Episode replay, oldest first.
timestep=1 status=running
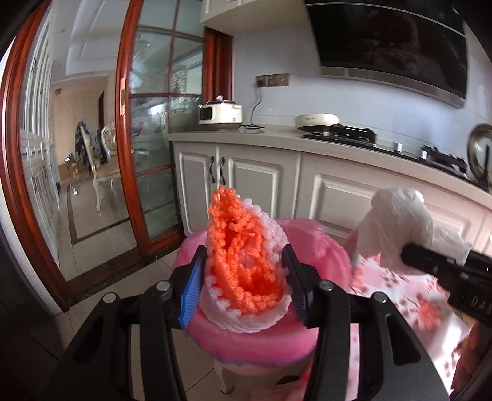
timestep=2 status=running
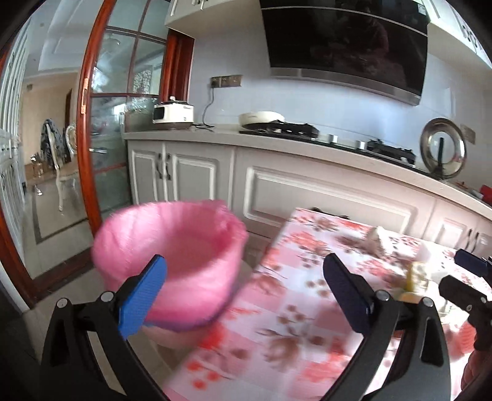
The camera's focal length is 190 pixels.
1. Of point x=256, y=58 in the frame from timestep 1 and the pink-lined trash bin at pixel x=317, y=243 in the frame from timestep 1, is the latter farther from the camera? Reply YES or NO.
NO.
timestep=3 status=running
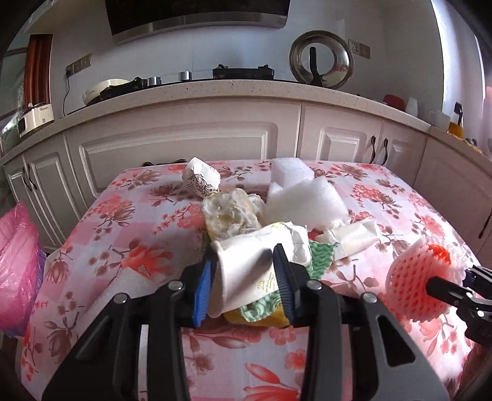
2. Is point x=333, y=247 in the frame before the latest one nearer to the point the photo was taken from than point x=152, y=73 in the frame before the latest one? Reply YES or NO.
YES.
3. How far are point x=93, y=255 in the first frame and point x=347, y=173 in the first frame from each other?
Roughly 1.729 m in a straight line.
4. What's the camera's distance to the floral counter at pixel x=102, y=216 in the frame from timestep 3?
Estimated at 0.273 m.
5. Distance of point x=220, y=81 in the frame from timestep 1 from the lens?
Maybe 1.273 m.
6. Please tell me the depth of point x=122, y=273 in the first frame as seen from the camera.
It's 1.024 m away.
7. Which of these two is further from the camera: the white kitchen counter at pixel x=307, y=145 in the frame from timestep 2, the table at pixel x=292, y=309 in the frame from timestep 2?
That's the white kitchen counter.
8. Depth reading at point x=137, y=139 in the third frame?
The camera is 0.436 m from point x=137, y=139 in the third frame.
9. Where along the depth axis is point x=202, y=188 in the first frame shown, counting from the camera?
Approximately 0.984 m.
